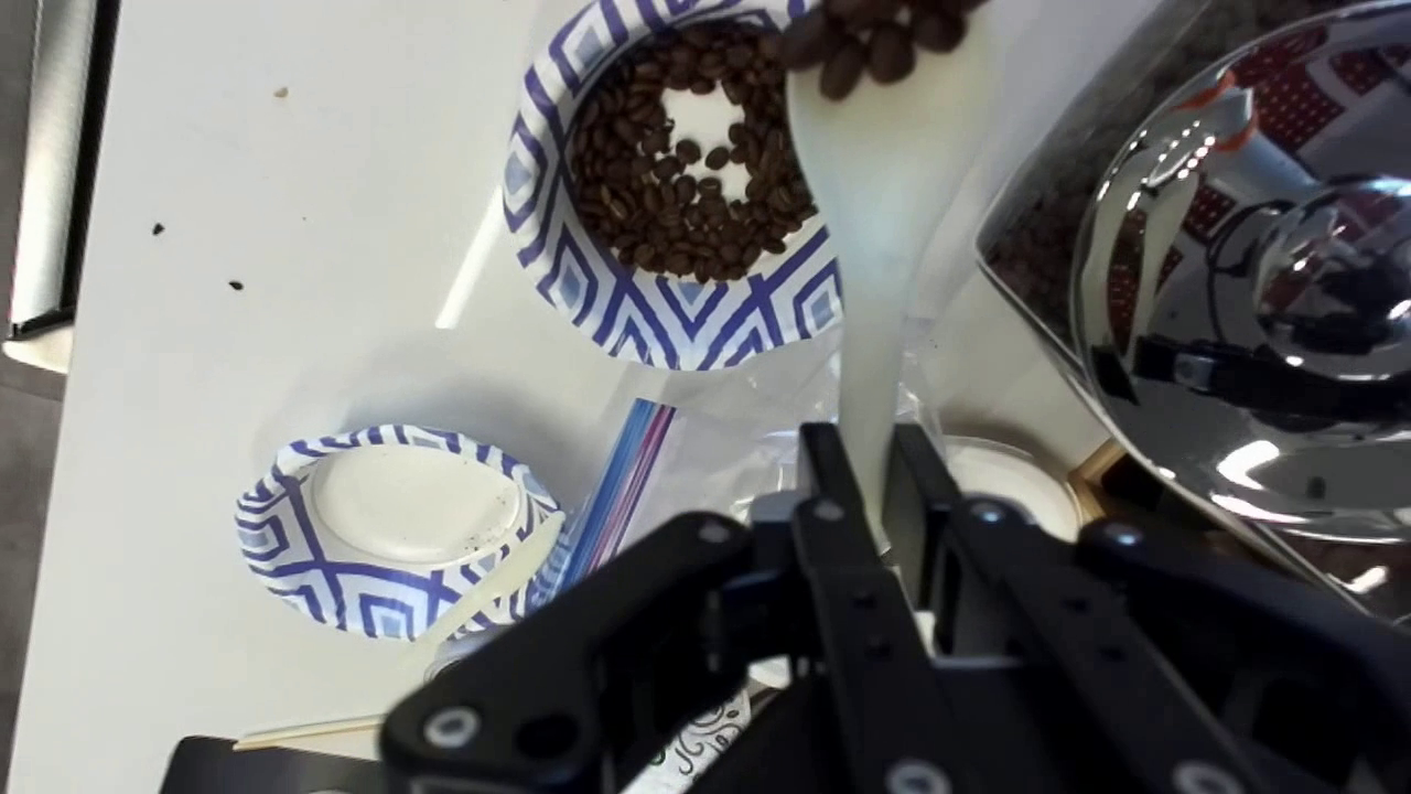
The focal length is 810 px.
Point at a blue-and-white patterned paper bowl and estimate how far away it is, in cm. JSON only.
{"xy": [375, 597], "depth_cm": 42.2}
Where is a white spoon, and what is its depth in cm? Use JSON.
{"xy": [889, 141], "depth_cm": 15.0}
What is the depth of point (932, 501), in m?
0.137
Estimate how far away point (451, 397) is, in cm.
37.3
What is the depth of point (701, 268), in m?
0.337
